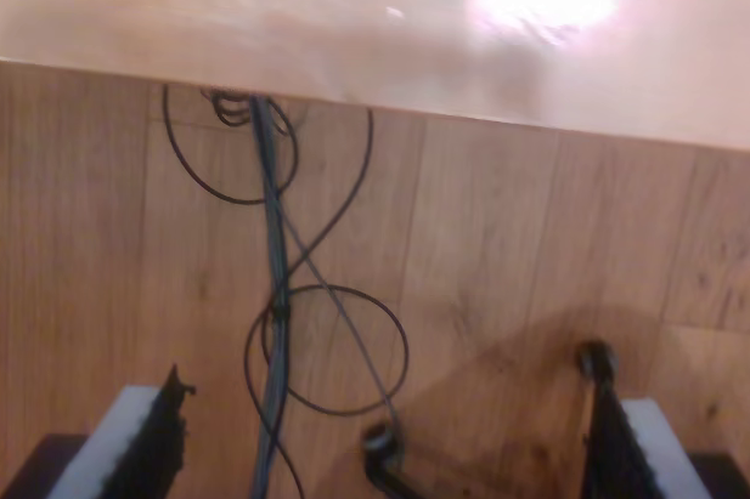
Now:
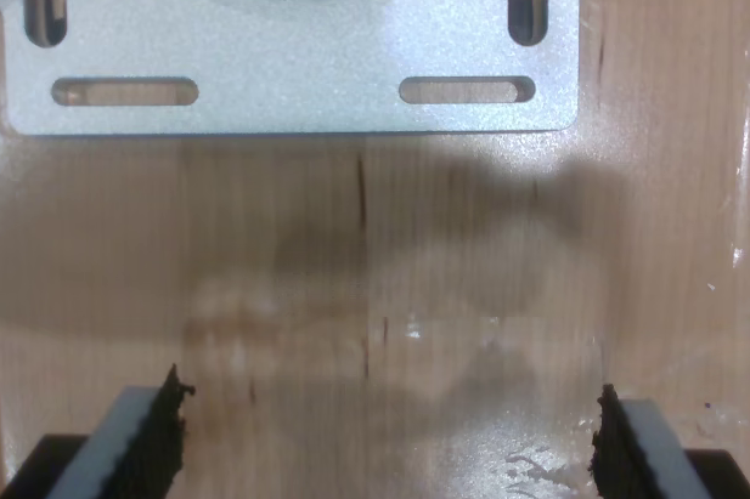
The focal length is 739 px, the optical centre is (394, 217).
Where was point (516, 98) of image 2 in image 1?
out of view
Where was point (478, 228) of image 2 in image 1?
out of view
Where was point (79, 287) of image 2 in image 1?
out of view
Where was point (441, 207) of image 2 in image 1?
out of view
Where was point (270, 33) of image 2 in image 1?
out of view
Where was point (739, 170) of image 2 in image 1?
out of view
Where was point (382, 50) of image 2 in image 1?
out of view
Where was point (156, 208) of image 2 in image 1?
out of view
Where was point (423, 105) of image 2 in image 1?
out of view
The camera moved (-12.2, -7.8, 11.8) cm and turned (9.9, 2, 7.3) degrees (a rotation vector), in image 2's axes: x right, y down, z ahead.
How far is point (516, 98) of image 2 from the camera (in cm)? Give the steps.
In image 1: out of view, so can't triangulate
Estimated depth ≈ 18.0 cm
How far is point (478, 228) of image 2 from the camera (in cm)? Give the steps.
In image 1: out of view, so can't triangulate
Estimated depth ≈ 18.5 cm
